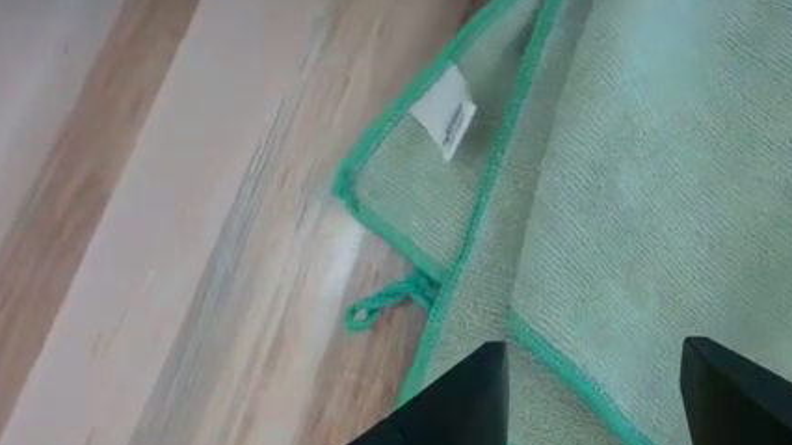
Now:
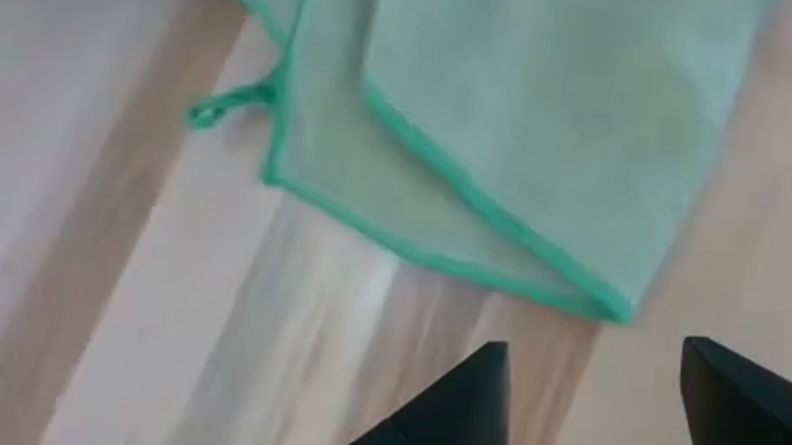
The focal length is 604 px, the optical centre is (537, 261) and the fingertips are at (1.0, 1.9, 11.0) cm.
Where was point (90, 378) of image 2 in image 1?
[49, 375]
